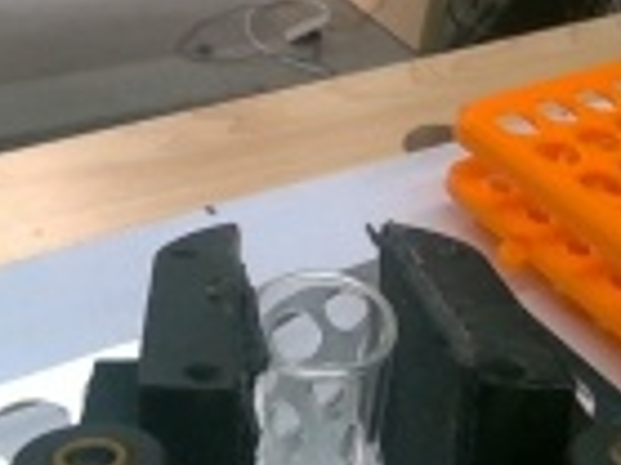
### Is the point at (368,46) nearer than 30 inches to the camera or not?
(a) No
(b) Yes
(a) No

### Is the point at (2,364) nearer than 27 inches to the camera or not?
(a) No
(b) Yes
(b) Yes

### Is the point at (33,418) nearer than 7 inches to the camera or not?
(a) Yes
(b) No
(b) No

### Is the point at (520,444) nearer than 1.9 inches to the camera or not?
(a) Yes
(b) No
(b) No

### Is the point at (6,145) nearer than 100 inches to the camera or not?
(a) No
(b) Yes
(b) Yes

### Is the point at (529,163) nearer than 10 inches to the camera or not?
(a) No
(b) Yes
(a) No

